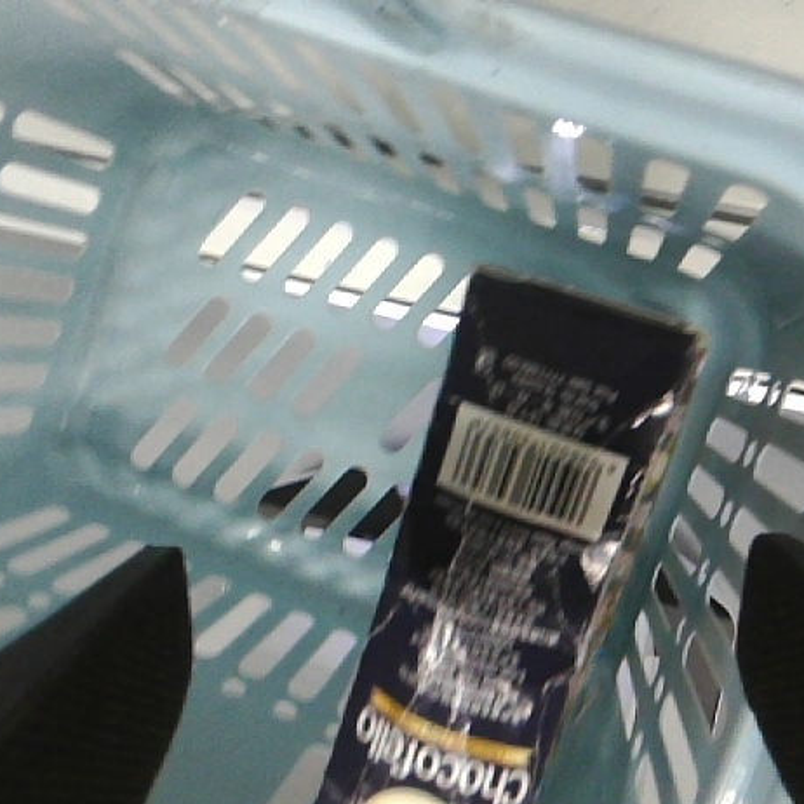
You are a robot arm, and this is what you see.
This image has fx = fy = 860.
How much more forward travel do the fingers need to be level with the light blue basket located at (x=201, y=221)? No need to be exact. 25 centimeters.
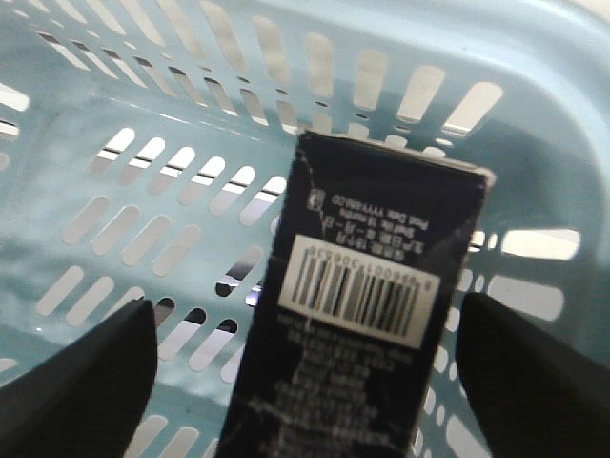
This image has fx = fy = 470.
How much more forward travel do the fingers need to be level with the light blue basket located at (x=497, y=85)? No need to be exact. 3 centimeters.
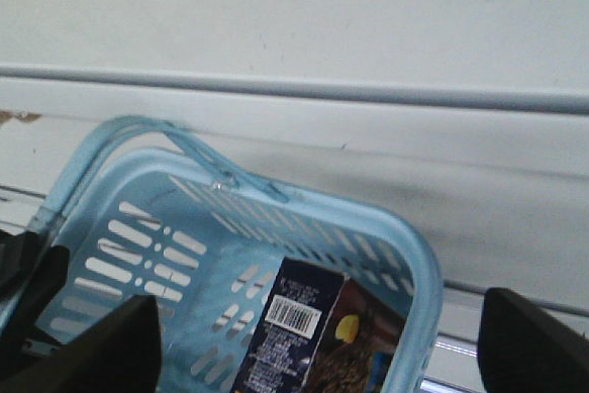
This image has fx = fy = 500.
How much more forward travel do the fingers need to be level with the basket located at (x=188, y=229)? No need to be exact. 31 centimeters.
